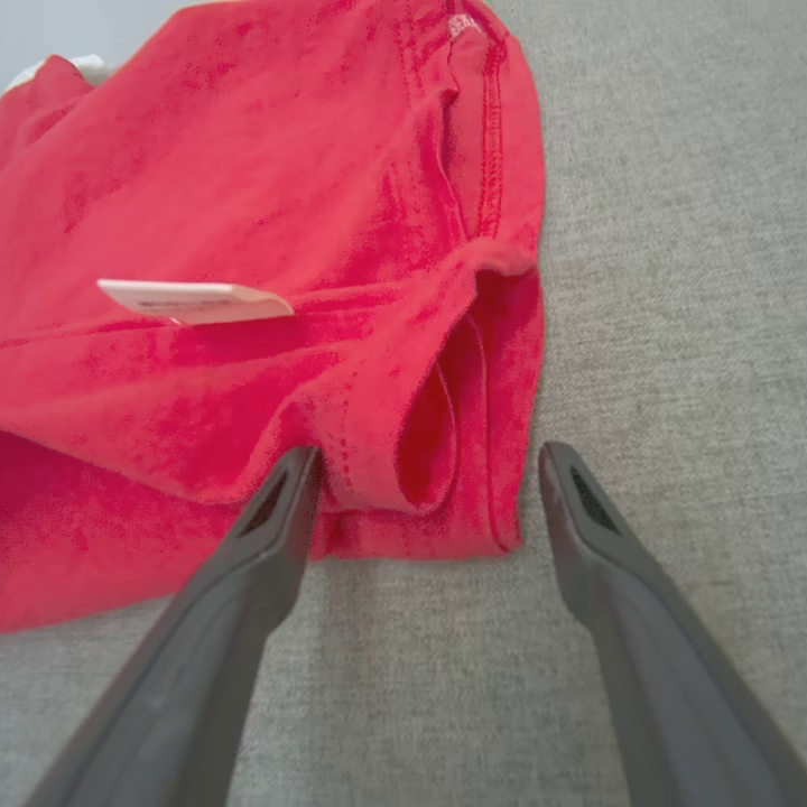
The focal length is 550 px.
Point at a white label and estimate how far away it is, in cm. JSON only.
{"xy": [195, 304], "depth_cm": 13.0}
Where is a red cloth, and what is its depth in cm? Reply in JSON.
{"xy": [11, 441], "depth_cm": 13.8}
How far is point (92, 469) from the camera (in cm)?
13.6
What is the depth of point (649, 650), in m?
0.069
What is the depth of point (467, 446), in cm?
11.6
